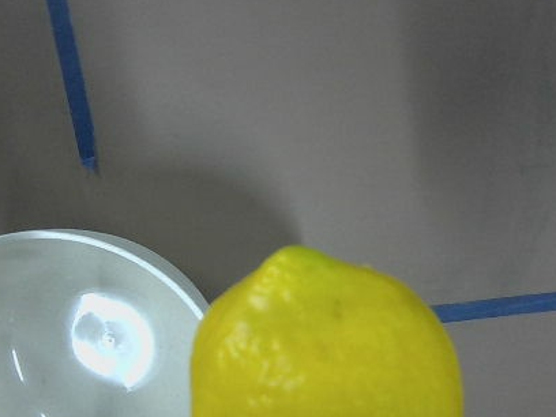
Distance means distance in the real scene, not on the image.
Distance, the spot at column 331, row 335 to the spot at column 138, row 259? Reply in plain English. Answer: Estimated: 14.9 cm.
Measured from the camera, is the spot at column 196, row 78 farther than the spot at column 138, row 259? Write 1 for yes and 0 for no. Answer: 1
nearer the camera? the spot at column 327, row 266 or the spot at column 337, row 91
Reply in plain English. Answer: The spot at column 327, row 266 is closer.
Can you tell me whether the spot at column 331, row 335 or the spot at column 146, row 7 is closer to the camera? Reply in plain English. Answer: Pretty sure it's the spot at column 331, row 335.
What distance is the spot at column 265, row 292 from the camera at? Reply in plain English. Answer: Somewhere near 12.7 cm.
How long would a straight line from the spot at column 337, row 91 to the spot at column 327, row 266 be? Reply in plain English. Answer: I get 18.5 cm.
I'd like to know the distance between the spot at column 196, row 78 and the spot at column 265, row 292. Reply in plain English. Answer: Just about 19.8 cm.
